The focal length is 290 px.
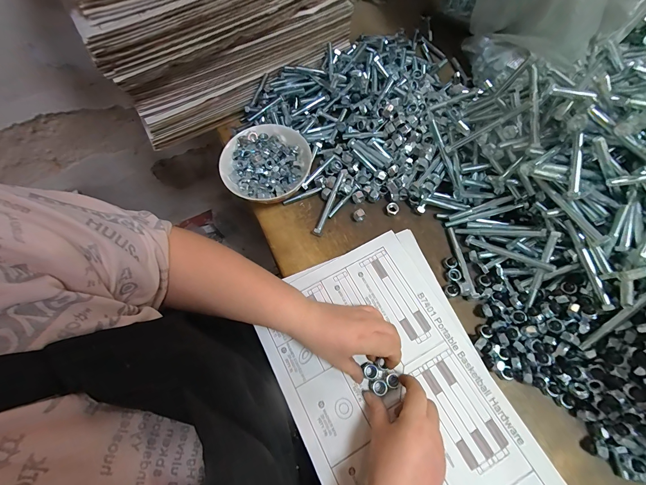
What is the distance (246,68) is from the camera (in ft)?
1.56

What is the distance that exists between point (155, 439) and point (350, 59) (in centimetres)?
55.4

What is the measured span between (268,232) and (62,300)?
0.29 m

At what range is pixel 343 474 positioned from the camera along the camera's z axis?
1.005ft

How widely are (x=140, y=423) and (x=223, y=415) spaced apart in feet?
0.14

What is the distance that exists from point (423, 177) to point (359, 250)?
0.14 m

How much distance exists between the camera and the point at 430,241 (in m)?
0.42

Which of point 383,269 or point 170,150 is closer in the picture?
point 383,269

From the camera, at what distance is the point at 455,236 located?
0.41 meters

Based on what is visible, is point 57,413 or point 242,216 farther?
point 242,216

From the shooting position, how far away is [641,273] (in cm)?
27.4

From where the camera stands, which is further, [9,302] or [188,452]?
[188,452]

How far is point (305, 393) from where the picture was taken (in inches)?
13.34

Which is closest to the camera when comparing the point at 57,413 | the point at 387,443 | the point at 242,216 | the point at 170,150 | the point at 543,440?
the point at 57,413

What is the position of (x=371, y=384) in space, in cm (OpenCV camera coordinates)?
(5.7, 16.9, 34.0)

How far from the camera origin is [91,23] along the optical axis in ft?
1.11

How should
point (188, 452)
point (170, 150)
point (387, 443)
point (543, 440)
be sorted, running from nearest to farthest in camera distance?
point (188, 452), point (387, 443), point (543, 440), point (170, 150)

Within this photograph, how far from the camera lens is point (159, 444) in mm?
161

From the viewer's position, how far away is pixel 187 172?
0.90m

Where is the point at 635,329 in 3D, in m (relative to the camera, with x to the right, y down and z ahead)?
(0.331, 0.091, 0.303)

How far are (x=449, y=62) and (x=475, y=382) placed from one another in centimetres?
55.9

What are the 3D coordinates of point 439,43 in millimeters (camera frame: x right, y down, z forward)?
(269, -458, 661)

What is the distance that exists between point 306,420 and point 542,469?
254 mm
